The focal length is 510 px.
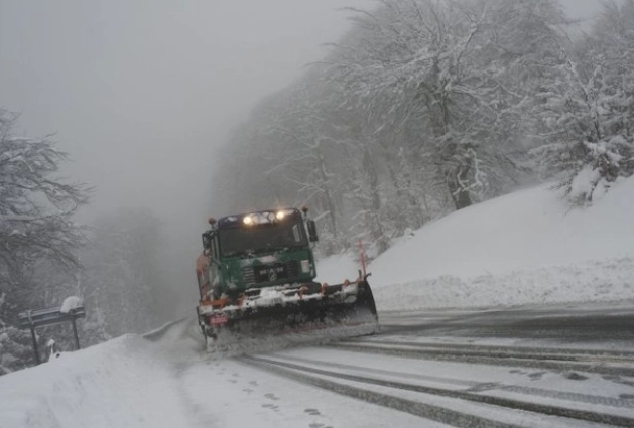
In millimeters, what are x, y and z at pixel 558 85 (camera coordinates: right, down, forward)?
(6324, -3371, 13206)

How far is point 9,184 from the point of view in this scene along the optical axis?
43.9 ft

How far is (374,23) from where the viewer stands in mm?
25385

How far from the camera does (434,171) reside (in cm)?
2512

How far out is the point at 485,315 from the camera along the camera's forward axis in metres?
9.06

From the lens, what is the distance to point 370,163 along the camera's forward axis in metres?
37.0

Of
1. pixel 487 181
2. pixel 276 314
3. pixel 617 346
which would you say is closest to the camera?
pixel 617 346

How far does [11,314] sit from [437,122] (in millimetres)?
19265

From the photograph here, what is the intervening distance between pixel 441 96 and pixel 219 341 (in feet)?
49.5

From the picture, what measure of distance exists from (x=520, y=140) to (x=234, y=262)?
18808 mm

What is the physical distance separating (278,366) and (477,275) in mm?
6932

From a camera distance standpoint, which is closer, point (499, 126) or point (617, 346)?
point (617, 346)

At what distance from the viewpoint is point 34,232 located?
1368 centimetres

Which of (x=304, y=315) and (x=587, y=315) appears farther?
(x=304, y=315)

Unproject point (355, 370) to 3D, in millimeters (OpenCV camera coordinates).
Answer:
(459, 1867, 6081)

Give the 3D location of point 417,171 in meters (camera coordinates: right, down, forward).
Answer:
(5.54, -2.32, 27.84)

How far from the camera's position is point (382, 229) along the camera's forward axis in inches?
1079

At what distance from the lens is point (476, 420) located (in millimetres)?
3322

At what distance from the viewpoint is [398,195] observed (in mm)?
30521

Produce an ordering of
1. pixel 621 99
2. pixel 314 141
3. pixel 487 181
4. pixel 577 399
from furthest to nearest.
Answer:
pixel 314 141
pixel 487 181
pixel 621 99
pixel 577 399

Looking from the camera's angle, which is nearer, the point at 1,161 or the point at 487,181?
the point at 1,161

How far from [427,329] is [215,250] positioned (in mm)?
5319

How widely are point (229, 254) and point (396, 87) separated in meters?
12.8
